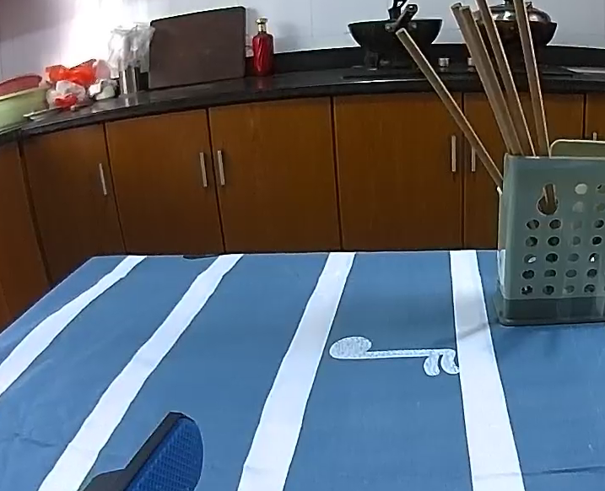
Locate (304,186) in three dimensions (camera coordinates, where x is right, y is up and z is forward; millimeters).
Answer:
(3, 180, 1581)

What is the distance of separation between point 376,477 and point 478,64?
0.265 meters

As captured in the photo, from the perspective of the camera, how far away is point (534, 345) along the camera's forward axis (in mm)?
368

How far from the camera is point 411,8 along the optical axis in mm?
1415

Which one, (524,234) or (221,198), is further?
(221,198)

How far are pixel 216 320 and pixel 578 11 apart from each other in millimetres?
1989

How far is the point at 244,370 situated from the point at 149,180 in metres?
1.378

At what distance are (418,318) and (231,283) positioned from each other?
0.204 meters

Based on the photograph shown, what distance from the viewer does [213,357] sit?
410 mm

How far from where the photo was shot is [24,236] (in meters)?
1.705

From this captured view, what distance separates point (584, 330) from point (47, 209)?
1819 millimetres

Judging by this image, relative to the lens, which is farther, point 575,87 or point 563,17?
point 563,17

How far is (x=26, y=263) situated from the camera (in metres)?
1.717

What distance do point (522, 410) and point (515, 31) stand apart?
5.076 ft

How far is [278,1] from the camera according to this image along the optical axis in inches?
75.80

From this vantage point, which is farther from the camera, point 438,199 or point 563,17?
point 563,17

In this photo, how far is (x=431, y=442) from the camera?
0.289 meters

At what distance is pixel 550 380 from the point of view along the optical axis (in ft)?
1.063

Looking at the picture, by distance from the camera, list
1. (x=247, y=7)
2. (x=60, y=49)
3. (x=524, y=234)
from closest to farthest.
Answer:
(x=524, y=234)
(x=247, y=7)
(x=60, y=49)

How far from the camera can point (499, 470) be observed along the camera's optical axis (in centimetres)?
25.7

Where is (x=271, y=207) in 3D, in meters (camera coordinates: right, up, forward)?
(-0.099, 0.116, 1.622)

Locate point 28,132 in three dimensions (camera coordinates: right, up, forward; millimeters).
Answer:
(-1004, 397, 1660)

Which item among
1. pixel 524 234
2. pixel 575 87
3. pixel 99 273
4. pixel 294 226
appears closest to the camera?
pixel 524 234
